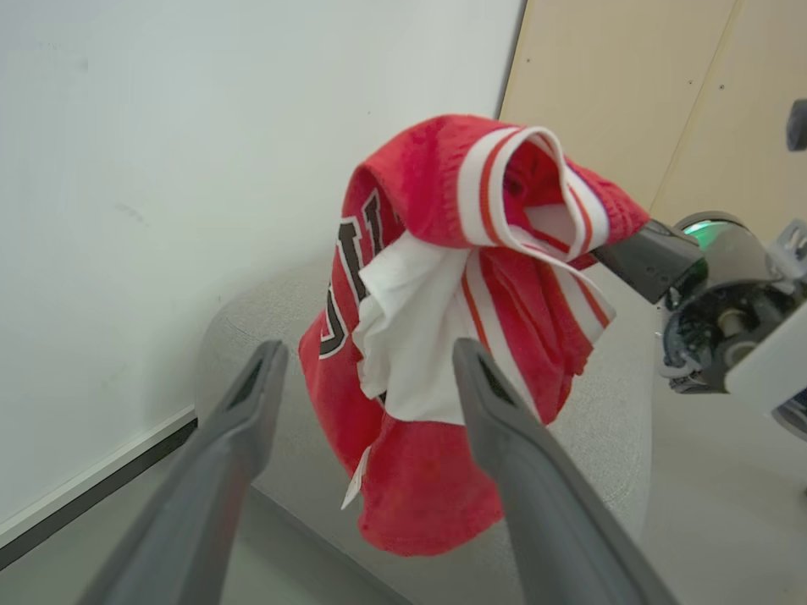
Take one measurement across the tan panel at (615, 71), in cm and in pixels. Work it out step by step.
True size ≈ 53.6 cm
Opposite edges: (522, 34), (694, 103)
Size in pixels = √((694 - 522)² + (103 - 34)²) = 185 px
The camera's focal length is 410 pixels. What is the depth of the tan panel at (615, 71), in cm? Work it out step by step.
Depth = focal length · true size / size in pixels = 410 · 53.6 / 185 = 118.8 cm
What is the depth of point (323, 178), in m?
0.830
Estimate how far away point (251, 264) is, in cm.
74.2
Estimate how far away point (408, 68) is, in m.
0.946
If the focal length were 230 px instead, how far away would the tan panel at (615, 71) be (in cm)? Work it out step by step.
Depth = focal length · true size / size in pixels = 230 · 53.6 / 185 = 66.6 cm
